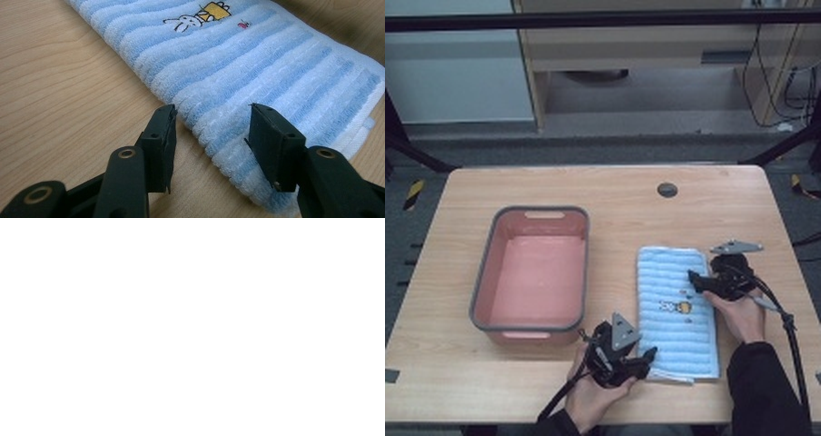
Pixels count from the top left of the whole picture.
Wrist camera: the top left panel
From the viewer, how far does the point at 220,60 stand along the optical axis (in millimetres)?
131

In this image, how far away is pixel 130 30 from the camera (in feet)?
0.433

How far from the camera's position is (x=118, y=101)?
4.99 inches

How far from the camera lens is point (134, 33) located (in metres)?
0.131

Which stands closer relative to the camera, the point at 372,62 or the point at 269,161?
the point at 269,161

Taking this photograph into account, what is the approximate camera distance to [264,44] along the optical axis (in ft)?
0.468

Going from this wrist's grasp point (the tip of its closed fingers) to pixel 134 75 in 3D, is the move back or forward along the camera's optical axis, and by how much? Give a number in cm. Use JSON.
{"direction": "forward", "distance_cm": 2.6}

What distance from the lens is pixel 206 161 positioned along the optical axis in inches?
4.32

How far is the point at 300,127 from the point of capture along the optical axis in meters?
0.112

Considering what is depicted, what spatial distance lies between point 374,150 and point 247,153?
0.292 ft

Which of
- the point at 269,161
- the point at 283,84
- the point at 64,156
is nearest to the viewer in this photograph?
the point at 269,161

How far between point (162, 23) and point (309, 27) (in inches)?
4.52

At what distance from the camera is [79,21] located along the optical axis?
0.166 metres

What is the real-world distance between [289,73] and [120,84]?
0.114 meters

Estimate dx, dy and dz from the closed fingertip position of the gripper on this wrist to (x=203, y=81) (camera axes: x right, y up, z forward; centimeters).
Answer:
(-0.3, 2.4, 0.5)

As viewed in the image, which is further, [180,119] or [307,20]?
[307,20]

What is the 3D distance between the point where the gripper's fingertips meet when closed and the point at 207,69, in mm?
34

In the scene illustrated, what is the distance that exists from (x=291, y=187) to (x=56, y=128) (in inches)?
4.90

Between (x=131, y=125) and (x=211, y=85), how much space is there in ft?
0.175

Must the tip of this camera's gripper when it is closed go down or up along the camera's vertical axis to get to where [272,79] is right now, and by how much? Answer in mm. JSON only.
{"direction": "up", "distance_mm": 27}

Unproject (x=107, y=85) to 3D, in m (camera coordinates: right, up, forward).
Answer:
(-0.057, 0.016, 0.132)

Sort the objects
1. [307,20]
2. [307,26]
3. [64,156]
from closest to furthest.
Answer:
1. [64,156]
2. [307,26]
3. [307,20]

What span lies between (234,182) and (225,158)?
0.041ft

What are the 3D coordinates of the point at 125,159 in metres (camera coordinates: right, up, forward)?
(-0.021, -0.016, 0.063)

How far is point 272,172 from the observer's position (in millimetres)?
75

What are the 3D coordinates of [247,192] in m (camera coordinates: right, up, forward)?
(0.027, -0.041, 0.096)

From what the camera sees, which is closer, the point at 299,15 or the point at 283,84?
the point at 283,84
